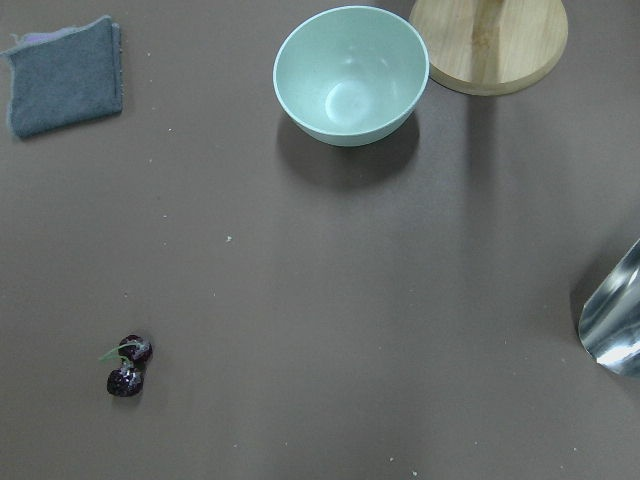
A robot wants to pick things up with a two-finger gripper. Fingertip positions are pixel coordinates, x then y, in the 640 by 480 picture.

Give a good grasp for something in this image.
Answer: [[110, 362], [159, 369]]

